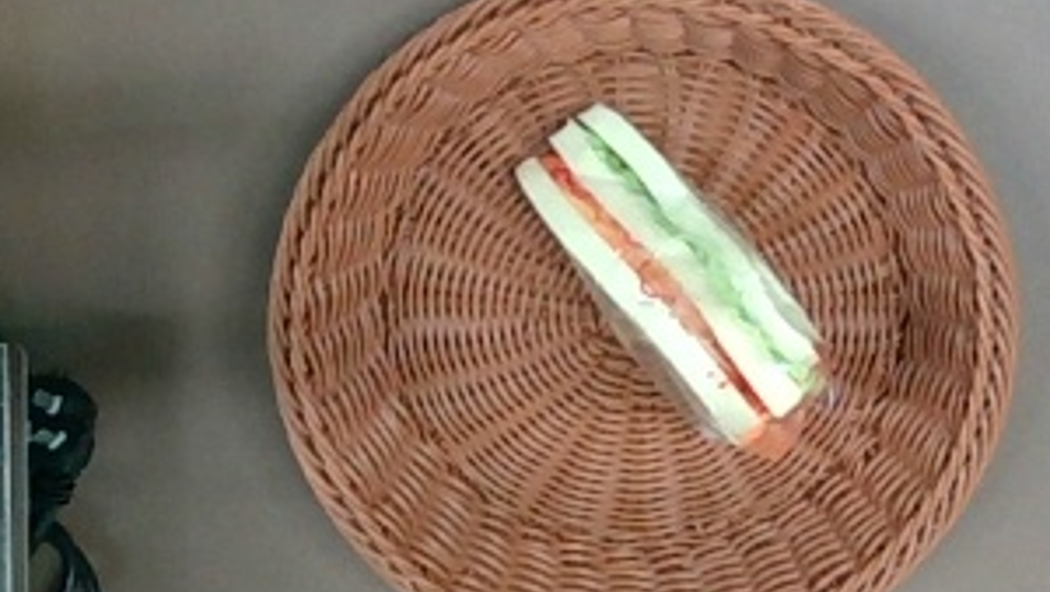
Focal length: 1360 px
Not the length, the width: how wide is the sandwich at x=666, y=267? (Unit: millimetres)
53

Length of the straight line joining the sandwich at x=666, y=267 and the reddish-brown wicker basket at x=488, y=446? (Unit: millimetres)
149

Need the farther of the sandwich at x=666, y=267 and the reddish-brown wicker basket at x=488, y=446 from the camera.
reddish-brown wicker basket

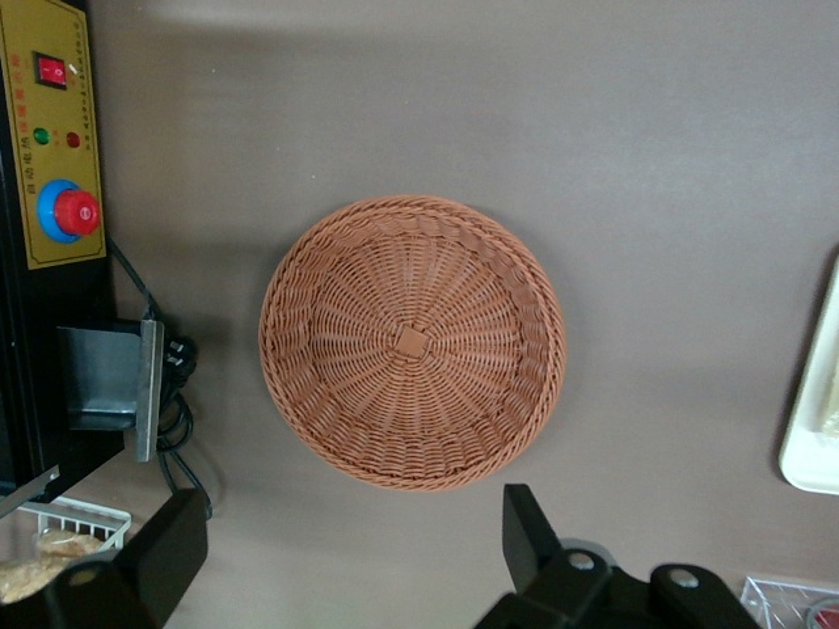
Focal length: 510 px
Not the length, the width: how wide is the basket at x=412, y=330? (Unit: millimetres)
289

